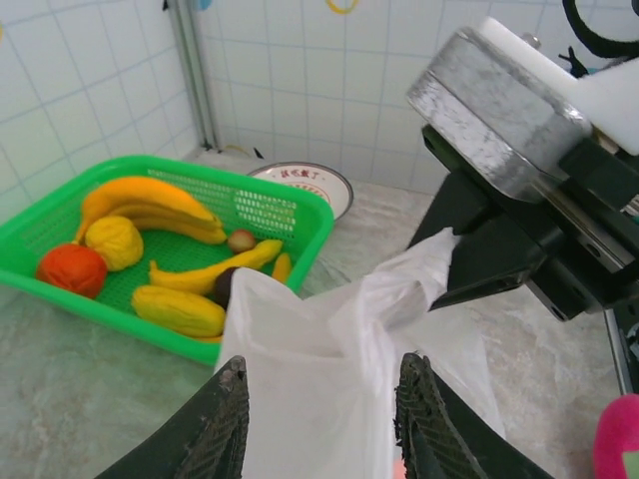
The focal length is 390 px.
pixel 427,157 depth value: 73 cm
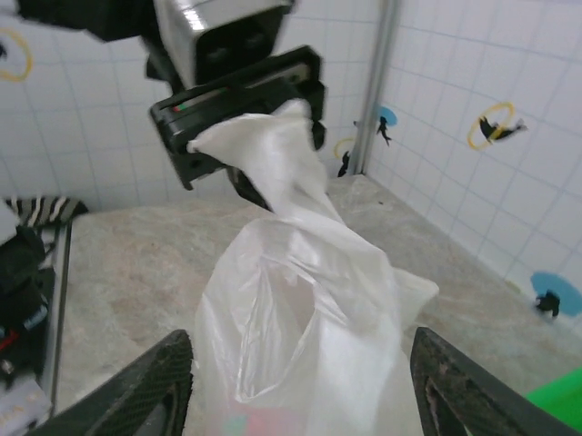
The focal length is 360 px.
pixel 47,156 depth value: 69 cm
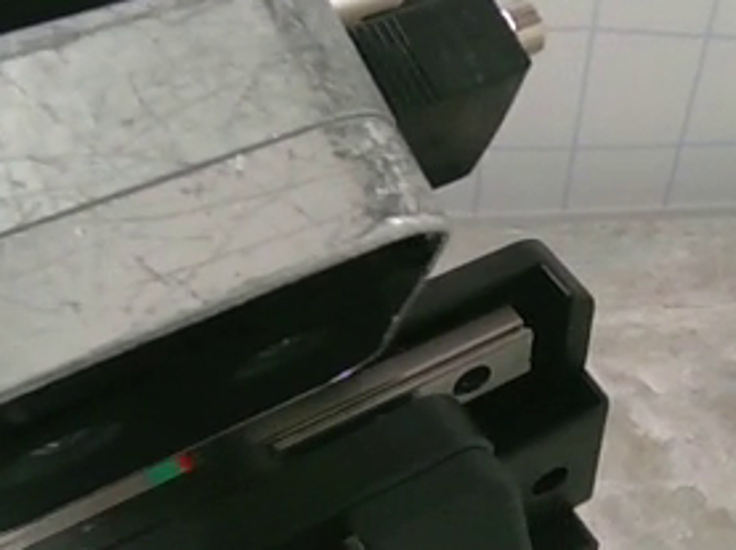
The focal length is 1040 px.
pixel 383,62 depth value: 9 cm
